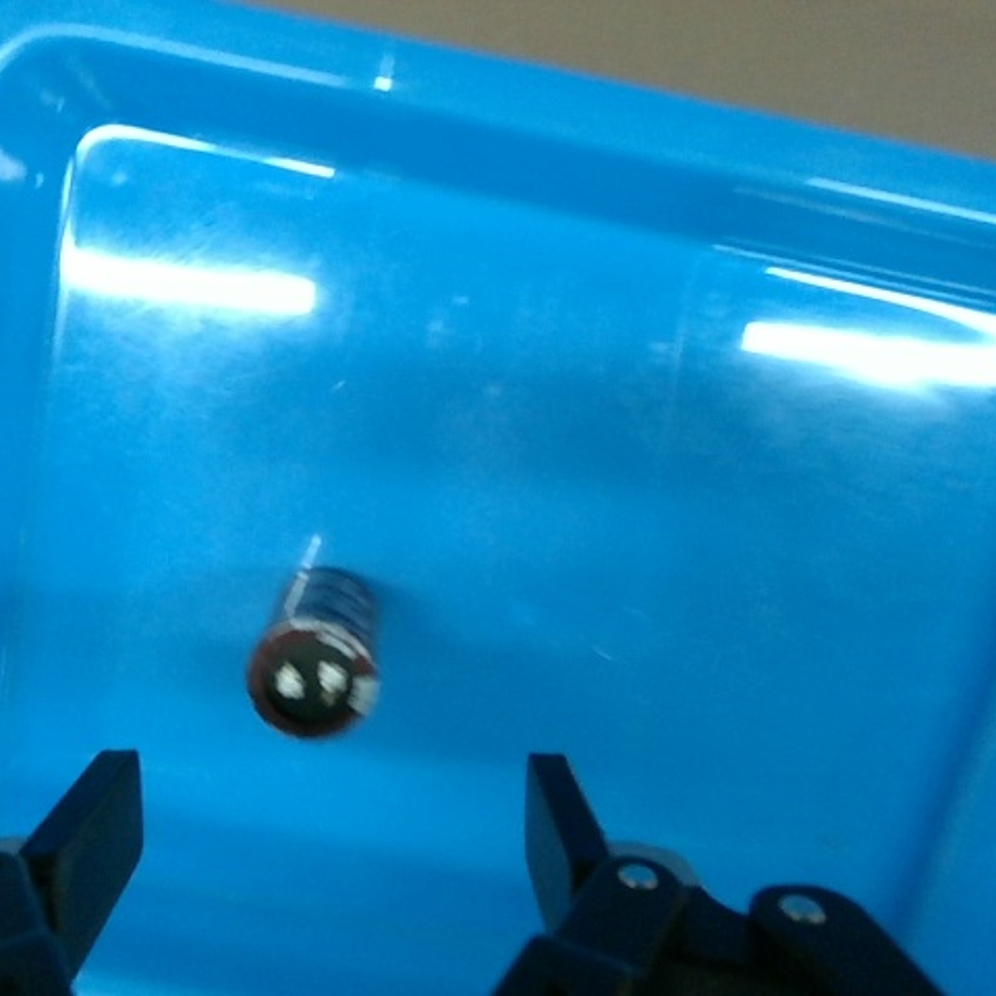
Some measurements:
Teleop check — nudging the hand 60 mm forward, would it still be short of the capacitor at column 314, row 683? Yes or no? no
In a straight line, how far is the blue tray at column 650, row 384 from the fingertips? approx. 0.139 m
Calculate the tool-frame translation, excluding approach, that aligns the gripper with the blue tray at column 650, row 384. 0.084 m to the right, 0.090 m up
